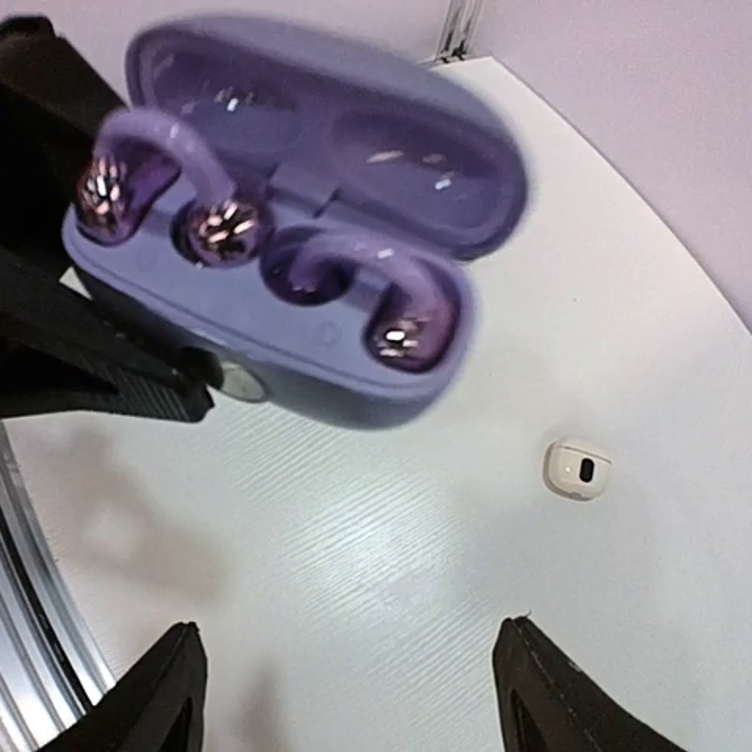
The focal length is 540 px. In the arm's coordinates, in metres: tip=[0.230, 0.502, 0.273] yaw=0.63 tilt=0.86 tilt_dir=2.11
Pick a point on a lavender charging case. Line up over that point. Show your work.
Lavender charging case: at (353, 140)
Where the gripper would land: (305, 616)
Error right in the image ≈ -0.005 m (measured in the arm's xy plane; from this camera angle, the point appears right of the landing spot)
Error up in the image ≈ 0.066 m
Image right, in the arm's axes = (cos(yaw), sin(yaw)) = (cos(0.63), sin(0.63)) = (0.808, 0.589)
Image up, in the arm's axes = (-sin(yaw), cos(yaw)) = (-0.589, 0.808)
Move = error right × image right + error up × image up = -0.005 × (0.808, 0.589) + 0.066 × (-0.589, 0.808) = (-0.043, 0.050) m
Target = tip + move = (0.230, 0.502) + (-0.043, 0.050) = (0.187, 0.552) m
Length of the move = √((-0.043)² + 0.050²) = 0.066 m
Lined up before moving (within 0.02 m)? 0.066 ≥ 0.02, so no
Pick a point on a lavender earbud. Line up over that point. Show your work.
Lavender earbud: at (409, 332)
Where the gripper would land: (305, 616)
Error right in the image ≈ 0.003 m
Error up in the image ≈ 0.042 m
Image right, in the arm's axes = (cos(yaw), sin(yaw)) = (cos(0.63), sin(0.63)) = (0.808, 0.589)
Image up, in the arm's axes = (-sin(yaw), cos(yaw)) = (-0.589, 0.808)
Move = error right × image right + error up × image up = 0.003 × (0.808, 0.589) + 0.042 × (-0.589, 0.808) = (-0.022, 0.036) m
Target = tip + move = (0.230, 0.502) + (-0.022, 0.036) = (0.208, 0.538) m
Length of the move = √((-0.022)² + 0.036²) = 0.042 m
Lined up before moving (within 0.02 m)? 0.042 ≥ 0.02, so no
